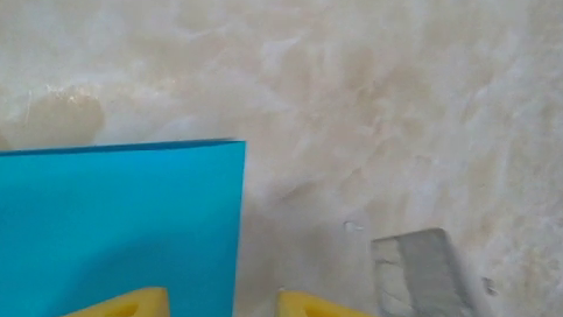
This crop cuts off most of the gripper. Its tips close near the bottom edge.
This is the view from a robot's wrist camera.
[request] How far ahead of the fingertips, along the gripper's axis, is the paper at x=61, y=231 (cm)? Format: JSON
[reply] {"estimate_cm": 4.3}
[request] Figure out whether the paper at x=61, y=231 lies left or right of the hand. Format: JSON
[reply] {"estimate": "left"}
